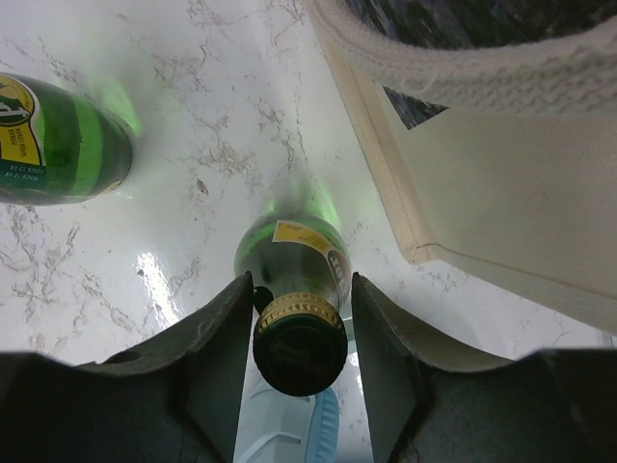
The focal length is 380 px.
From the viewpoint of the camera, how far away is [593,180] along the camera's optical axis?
111 mm

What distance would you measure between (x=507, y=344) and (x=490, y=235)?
0.173 m

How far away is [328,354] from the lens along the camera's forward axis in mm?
111

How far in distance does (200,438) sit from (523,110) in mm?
85

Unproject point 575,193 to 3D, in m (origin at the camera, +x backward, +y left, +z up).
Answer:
(-0.120, -0.087, 0.013)

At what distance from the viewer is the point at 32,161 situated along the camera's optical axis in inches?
6.69

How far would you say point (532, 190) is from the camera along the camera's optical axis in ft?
0.457

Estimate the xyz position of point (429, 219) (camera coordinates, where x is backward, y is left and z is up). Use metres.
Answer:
(-0.269, -0.088, 0.009)

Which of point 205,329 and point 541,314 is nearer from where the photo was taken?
point 205,329

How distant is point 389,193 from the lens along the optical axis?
0.285 m

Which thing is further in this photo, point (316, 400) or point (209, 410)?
point (316, 400)

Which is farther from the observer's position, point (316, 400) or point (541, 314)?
point (541, 314)

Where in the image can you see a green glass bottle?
(294, 255)

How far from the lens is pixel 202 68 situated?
27.0 centimetres

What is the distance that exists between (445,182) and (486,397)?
6.70 inches

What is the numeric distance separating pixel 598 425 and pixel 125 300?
1.003 ft

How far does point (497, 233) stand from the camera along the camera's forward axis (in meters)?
0.179

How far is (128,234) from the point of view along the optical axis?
0.281m
